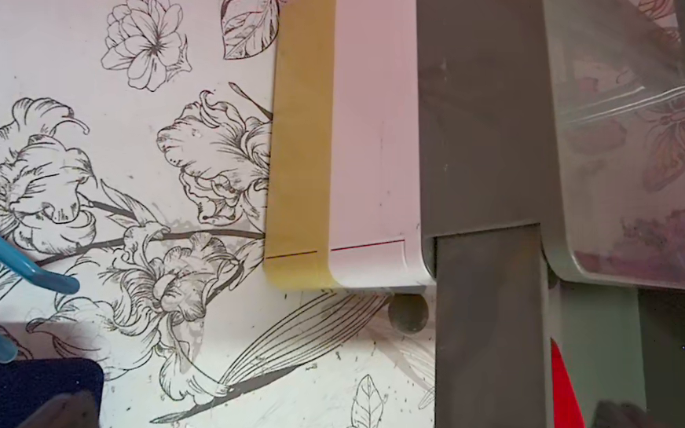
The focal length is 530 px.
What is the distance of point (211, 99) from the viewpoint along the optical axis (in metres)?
0.349

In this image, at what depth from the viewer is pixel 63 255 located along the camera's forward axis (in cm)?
29.0

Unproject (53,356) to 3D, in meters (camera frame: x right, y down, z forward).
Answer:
(-0.147, 0.065, 0.285)

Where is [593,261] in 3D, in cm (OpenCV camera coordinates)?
(9.9, 1.6, 21.2)

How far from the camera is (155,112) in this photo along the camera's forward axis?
0.326m

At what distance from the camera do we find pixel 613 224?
22.6 cm

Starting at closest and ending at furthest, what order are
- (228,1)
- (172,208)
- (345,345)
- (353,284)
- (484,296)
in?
1. (484,296)
2. (353,284)
3. (172,208)
4. (228,1)
5. (345,345)

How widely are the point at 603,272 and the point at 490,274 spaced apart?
4.4cm

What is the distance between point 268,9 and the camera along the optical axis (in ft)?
1.255

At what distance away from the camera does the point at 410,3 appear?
269 millimetres

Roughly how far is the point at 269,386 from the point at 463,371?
168 millimetres

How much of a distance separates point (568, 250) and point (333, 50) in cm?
19.3

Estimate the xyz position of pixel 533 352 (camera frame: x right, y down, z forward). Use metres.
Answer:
(0.069, 0.045, 0.198)

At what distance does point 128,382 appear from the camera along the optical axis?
1.003ft

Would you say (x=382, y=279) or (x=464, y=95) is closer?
(x=464, y=95)

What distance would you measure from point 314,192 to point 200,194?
0.075m

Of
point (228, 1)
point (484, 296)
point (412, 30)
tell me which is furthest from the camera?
point (228, 1)

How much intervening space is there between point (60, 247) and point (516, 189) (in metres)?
0.235

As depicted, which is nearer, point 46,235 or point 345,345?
point 46,235

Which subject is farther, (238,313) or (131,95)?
(238,313)

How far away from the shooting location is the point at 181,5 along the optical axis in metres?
0.342

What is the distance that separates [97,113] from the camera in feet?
1.002

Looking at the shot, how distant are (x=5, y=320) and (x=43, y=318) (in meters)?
0.017
